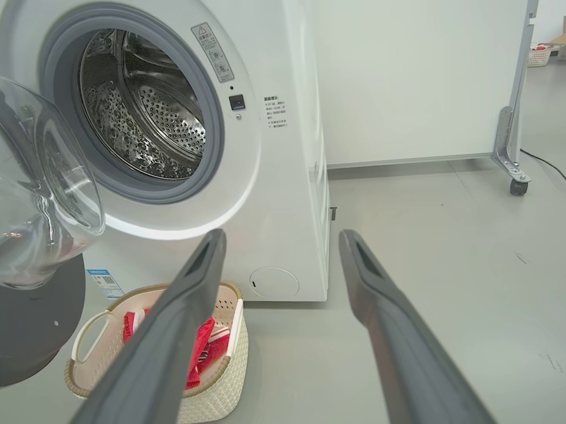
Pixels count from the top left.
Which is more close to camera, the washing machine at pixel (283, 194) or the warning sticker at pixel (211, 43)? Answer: warning sticker
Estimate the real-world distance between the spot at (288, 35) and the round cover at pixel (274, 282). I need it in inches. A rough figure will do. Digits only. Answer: 16
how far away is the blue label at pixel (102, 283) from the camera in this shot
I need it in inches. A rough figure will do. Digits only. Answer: 26
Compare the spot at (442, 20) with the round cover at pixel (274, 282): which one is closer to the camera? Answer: round cover at pixel (274, 282)
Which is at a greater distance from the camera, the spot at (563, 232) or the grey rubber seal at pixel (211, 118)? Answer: spot at (563, 232)
